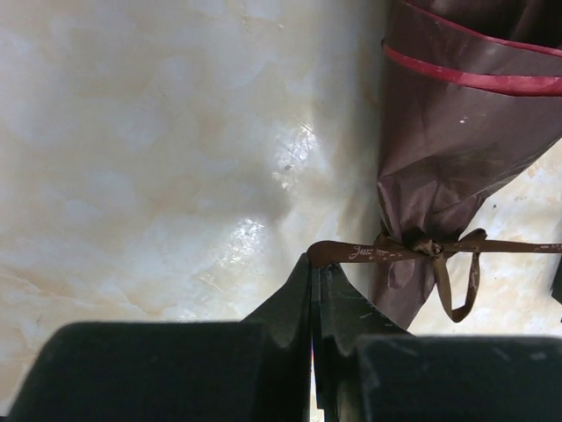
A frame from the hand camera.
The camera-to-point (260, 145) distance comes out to 14.9cm.
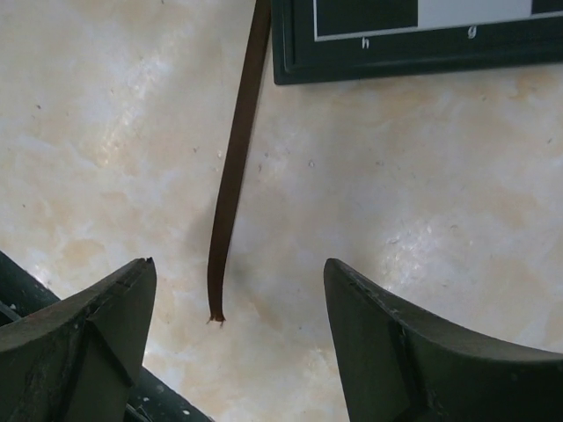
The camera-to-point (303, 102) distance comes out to 16.5cm.
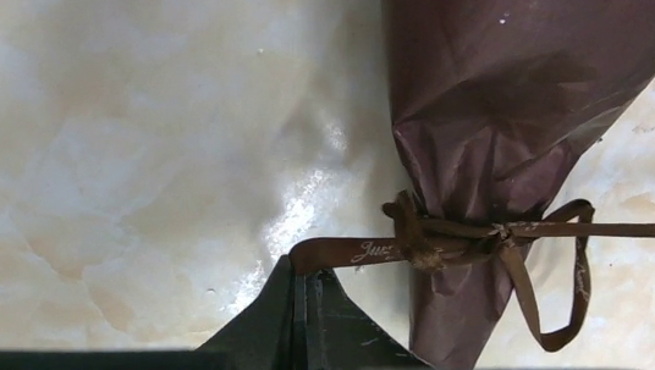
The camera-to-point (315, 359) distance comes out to 7.6cm.
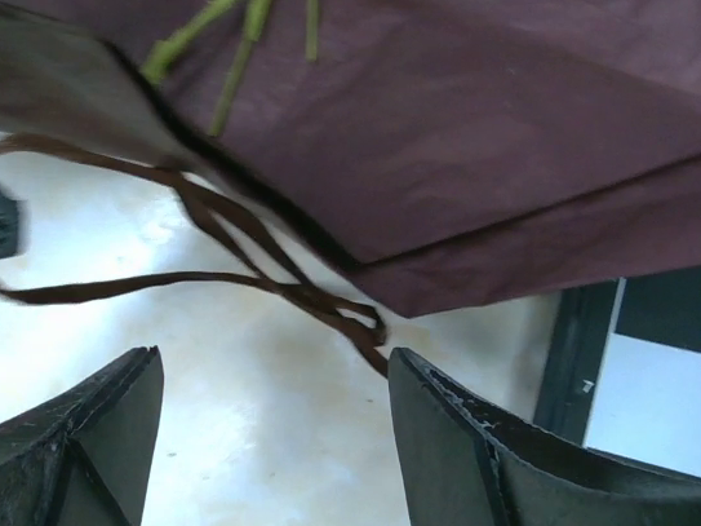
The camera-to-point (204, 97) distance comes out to 21.4cm.
